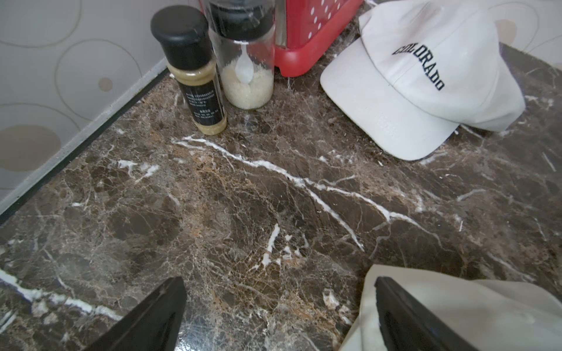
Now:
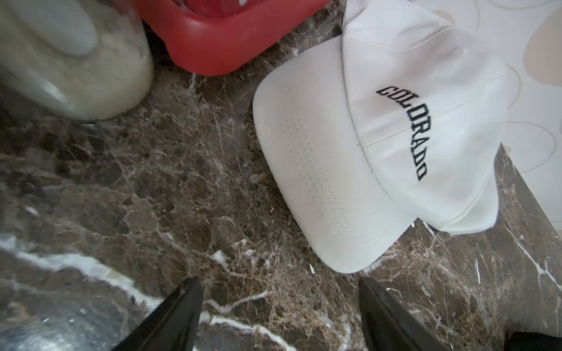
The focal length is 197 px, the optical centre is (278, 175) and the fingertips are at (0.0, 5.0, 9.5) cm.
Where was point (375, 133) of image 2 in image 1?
[396, 73]
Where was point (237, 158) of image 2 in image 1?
[319, 113]
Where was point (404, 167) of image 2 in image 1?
[425, 85]
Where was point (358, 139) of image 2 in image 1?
[388, 82]
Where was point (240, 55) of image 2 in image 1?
[310, 62]
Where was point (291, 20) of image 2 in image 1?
[330, 38]
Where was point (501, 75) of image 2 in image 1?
[479, 9]
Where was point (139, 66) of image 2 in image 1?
[271, 79]
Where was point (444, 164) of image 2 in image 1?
[458, 76]
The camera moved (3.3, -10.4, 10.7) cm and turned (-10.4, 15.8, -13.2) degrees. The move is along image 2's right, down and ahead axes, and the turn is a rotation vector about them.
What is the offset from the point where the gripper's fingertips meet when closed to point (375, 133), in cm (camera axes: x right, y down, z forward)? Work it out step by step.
Same point in image 1: (396, 73)
Lens distortion: small, but non-square pixels can throw off triangulation
Depth ≈ 14.6 cm
Right of the camera ≈ 7.2 cm
Down from the camera ≈ -2.9 cm
From the fingertips = (right, down, depth) − fingertips = (7.2, -2.9, 14.6) − (0.0, 5.0, 9.5) = (7.2, -7.9, 5.1) cm
Is that point where the fingertips would close? no
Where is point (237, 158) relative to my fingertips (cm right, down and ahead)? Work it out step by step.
Same point in image 1: (319, 113)
Lens distortion: small
Corrected for the turn = (319, 113) rotated by (10.4, -15.8, 13.2) degrees = (283, 79)
Disparity in y = 79 − 158 = -79 px
Pixels from centre = 79 − 175 = -96 px
Depth = (focal length × move down − pixels from centre × move ahead) / disparity = (197 × (-10.4) − (-96) × 10.7) / (-79) = (-2048.8 − (-1027.2)) / (-79) = -1021.6 / (-79) = 12.9 cm
Right of the camera = (x − centre x) × depth / focal length = (237 − 278) × 12.9 / 197 = -2.7 cm
Down from the camera = (y − centre y) × depth / focal length = (158 − 175) × 12.9 / 197 = -1.1 cm
From the fingertips = (right, down, depth) − fingertips = (-2.7, -1.1, 12.9) − (0.0, 5.0, 9.5) = (-2.7, -6.1, 3.4) cm
Is that point where the fingertips would close? no
